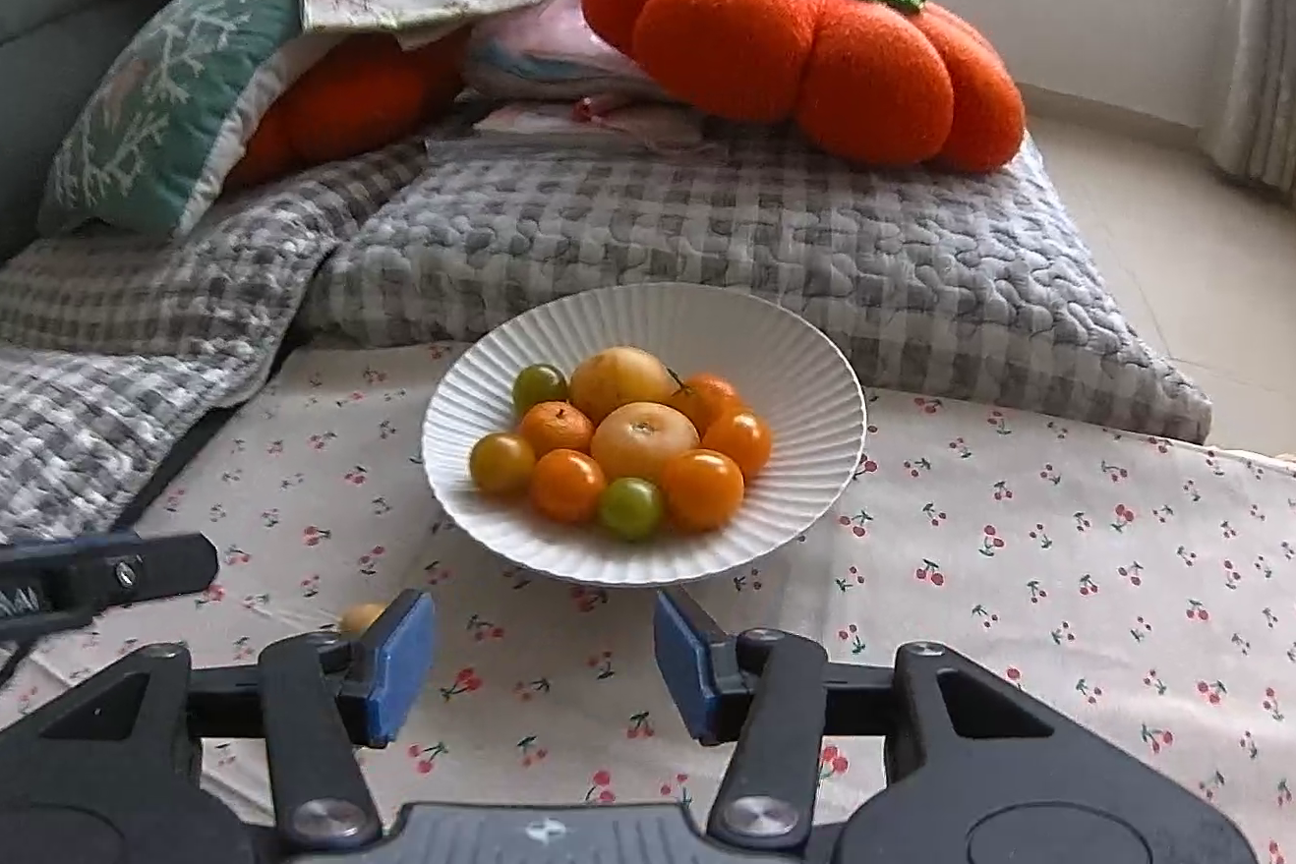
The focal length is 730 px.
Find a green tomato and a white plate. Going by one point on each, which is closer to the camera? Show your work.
Green tomato: at (633, 505), depth ~ 29.5 cm
White plate: at (786, 368), depth ~ 36.2 cm
Comparison: 29.5 < 36.2
Answer: green tomato
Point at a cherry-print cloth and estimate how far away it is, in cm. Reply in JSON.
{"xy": [1151, 585], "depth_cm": 25.7}
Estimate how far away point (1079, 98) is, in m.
1.601
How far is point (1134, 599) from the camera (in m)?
0.256
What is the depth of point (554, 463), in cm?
31.8
